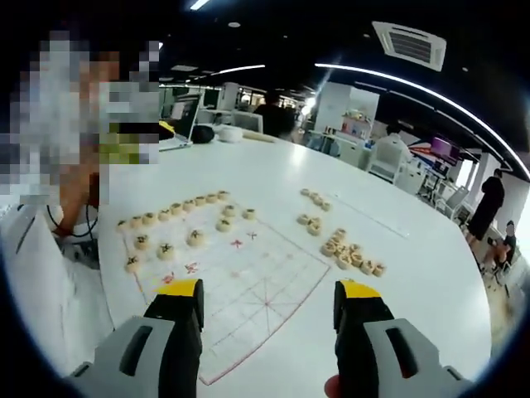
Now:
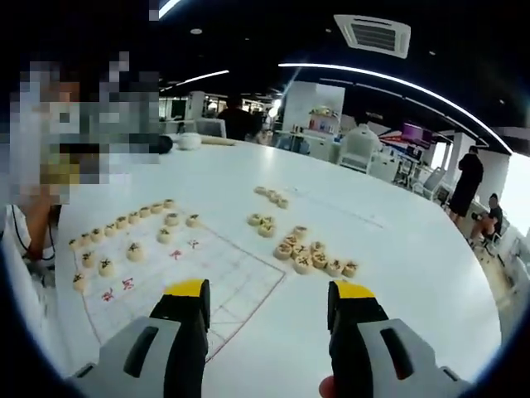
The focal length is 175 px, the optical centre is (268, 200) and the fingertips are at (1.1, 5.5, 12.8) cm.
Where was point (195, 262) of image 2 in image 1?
[256, 252]
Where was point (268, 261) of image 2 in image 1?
[317, 256]
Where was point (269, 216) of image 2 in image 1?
[317, 217]
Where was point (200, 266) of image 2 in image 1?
[260, 256]
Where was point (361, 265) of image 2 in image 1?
[387, 267]
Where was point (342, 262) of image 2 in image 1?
[373, 263]
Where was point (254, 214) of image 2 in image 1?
[304, 214]
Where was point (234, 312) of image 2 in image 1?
[291, 296]
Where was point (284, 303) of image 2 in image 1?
[329, 291]
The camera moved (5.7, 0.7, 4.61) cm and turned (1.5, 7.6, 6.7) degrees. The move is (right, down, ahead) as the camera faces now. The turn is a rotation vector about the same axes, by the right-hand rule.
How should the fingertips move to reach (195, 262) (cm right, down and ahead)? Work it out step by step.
Same point in image 1: (256, 252)
Lens distortion: too large to triangulate
Depth by eye ≈ 21.9 cm
Right of the camera ≈ -10.2 cm
Down from the camera ≈ 8.7 cm
Offset = (right, down, depth) - fingertips = (-10.2, 8.7, 21.9) - (1.1, 5.5, 12.8) = (-11.3, 3.2, 9.1) cm
Between the fingers? no
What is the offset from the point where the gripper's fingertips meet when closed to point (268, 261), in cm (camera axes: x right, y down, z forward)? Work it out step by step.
Same point in image 1: (317, 256)
Lens distortion: too large to triangulate
Depth by eye ≈ 24.5 cm
Right of the camera ≈ 0.0 cm
Down from the camera ≈ 9.0 cm
Offset = (right, down, depth) - fingertips = (0.0, 9.0, 24.5) - (1.1, 5.5, 12.8) = (-1.1, 3.5, 11.7) cm
Between the fingers? no
